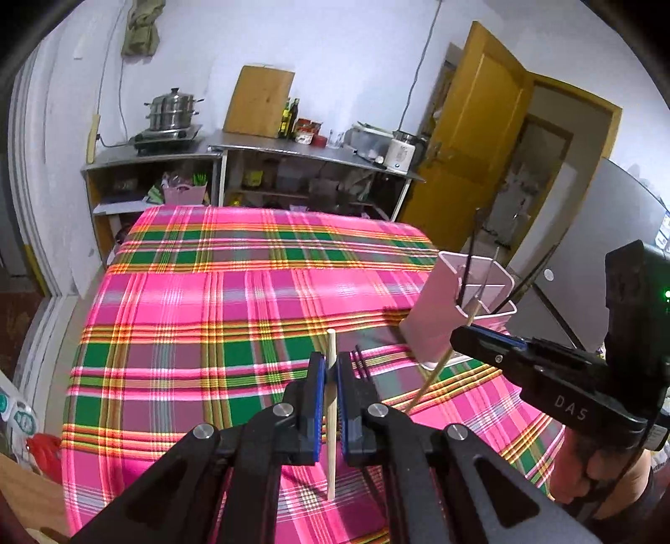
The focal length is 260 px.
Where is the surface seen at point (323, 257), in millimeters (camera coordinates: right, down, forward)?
(-15, -67, 481)

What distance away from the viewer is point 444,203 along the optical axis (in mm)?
1645

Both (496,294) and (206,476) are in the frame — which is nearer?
(206,476)

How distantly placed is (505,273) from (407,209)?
134.5 centimetres

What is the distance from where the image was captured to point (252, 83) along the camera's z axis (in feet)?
3.409

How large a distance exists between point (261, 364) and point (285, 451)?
0.235 metres

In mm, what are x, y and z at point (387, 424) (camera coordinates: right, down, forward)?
(17, 40, 71)

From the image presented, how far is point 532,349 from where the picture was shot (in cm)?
14.5

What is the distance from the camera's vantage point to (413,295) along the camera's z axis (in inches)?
18.55

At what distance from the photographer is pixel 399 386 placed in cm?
31.3

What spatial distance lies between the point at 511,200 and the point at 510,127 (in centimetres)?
219.2

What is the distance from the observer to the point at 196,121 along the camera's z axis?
3.639 ft

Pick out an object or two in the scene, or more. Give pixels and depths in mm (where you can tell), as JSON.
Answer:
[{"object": "plaid tablecloth", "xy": [234, 318], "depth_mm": 322}, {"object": "pale wooden chopstick", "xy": [330, 419]}, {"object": "metal counter", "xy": [301, 151], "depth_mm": 1120}, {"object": "steamer pot", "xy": [173, 111], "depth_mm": 803}, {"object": "yellow door", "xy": [473, 138], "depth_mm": 1311}]

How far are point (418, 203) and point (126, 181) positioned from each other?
1.755 m

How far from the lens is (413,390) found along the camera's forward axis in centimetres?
31.3

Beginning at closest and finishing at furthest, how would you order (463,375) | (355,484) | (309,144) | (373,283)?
(355,484)
(463,375)
(373,283)
(309,144)

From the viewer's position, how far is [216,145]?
0.918m
